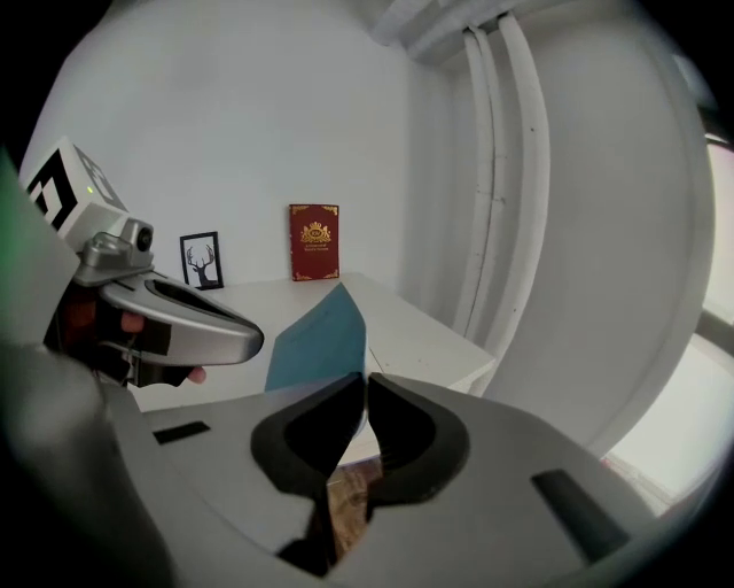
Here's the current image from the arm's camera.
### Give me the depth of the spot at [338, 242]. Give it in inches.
26.4

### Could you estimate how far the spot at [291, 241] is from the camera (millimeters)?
567

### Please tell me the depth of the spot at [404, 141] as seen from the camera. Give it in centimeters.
62.5

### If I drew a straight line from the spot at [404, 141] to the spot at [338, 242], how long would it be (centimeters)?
55.4

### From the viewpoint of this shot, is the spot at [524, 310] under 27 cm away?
no

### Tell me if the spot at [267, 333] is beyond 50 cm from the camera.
no

